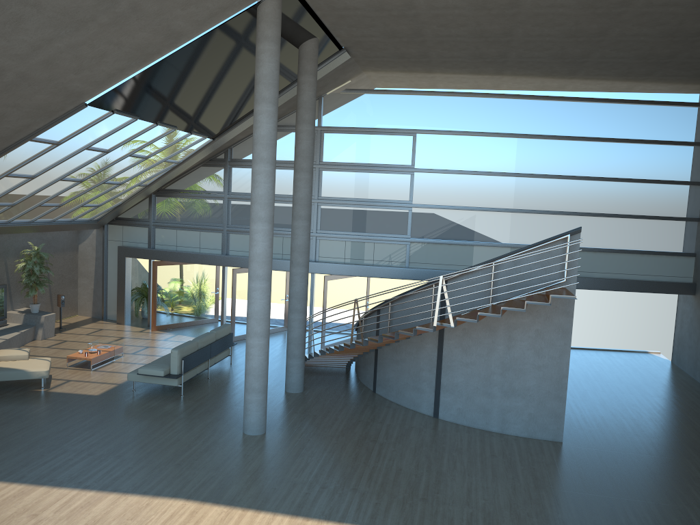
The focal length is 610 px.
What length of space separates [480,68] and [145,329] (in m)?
11.4

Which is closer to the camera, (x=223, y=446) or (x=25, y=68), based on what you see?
(x=25, y=68)

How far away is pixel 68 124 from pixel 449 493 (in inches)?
335

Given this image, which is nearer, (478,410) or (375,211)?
(478,410)

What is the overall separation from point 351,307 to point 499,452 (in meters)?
7.58

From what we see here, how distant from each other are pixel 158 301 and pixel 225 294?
198cm

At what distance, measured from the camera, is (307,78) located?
11545 mm

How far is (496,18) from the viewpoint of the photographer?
10400 mm

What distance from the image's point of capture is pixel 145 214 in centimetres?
1737

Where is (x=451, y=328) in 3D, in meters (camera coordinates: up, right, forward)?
(-1.18, 1.81, 10.83)

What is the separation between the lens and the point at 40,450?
8.92m

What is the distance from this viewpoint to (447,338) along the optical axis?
10.9 m

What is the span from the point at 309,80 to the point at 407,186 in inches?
186

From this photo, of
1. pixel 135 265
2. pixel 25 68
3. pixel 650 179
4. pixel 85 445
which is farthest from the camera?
pixel 135 265

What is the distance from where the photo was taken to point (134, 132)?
1207 cm

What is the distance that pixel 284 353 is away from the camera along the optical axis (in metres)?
15.3

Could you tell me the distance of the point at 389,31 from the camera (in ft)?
37.9

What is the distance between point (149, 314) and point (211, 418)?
7800 millimetres

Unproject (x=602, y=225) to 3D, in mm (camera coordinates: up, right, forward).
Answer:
(924, 6384, 15322)

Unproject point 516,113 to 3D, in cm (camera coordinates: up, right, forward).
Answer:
(371, 415, 1512)

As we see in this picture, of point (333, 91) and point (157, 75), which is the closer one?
point (157, 75)

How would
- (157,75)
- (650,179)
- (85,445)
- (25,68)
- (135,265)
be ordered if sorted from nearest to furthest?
(25,68) → (85,445) → (157,75) → (650,179) → (135,265)

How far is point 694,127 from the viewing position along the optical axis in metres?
15.0
